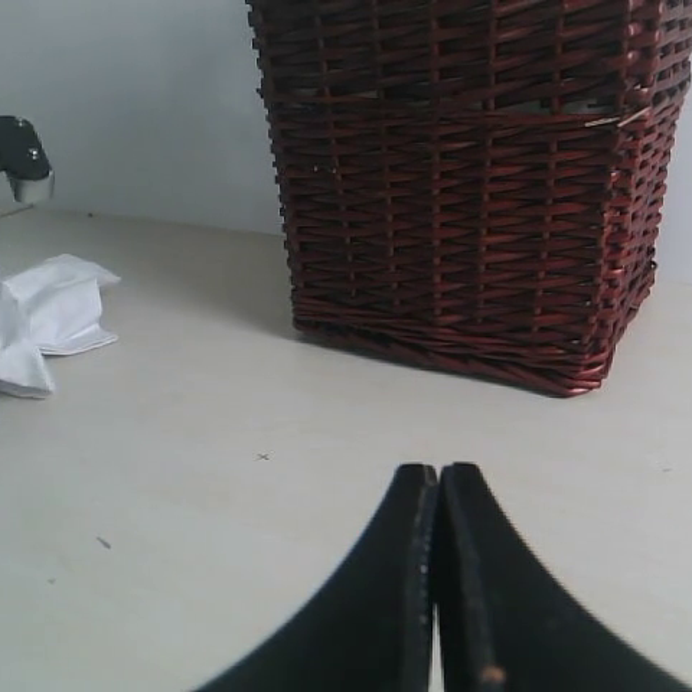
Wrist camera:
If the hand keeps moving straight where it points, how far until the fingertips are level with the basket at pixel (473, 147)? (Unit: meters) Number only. 0.361
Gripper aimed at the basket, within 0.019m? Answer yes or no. No.
